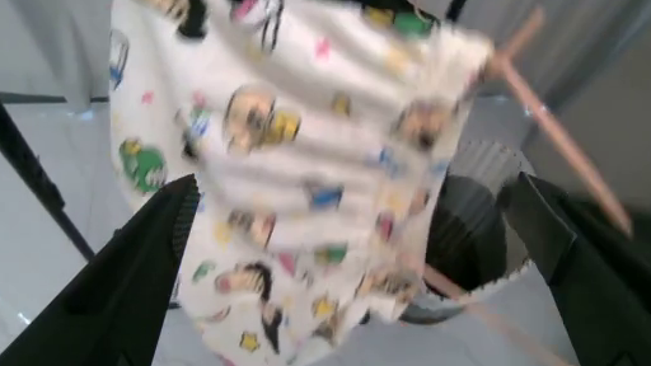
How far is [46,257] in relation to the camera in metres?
1.22

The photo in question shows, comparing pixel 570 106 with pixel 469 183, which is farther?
pixel 570 106

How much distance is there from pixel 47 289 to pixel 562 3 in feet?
6.62

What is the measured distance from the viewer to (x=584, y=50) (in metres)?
1.76

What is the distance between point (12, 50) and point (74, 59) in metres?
0.18

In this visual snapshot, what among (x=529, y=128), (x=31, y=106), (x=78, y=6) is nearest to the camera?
(x=78, y=6)

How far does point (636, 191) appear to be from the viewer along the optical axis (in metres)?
1.37

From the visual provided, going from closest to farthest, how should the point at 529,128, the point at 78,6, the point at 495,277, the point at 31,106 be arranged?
the point at 495,277
the point at 78,6
the point at 31,106
the point at 529,128

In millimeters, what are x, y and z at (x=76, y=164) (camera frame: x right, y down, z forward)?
(-865, -64, 1425)

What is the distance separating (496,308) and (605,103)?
2.719ft

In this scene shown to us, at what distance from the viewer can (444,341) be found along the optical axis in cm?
125.2

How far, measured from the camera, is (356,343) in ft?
3.97

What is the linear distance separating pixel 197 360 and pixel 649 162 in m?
1.53

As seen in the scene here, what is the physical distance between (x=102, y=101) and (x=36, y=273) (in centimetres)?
69.6

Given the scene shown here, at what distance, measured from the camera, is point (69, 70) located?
4.728 ft

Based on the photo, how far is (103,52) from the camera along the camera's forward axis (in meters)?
1.45

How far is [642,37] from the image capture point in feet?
4.43

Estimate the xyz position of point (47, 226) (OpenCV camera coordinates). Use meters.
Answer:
(-0.874, 0.138, 1.277)

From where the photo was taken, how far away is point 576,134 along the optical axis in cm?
156.4

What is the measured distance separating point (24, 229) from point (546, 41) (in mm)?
2046

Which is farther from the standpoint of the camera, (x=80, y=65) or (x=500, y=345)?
(x=80, y=65)

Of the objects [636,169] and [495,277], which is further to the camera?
[636,169]

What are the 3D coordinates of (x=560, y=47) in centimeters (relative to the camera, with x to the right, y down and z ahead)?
(99.8, -57.5, 176.9)
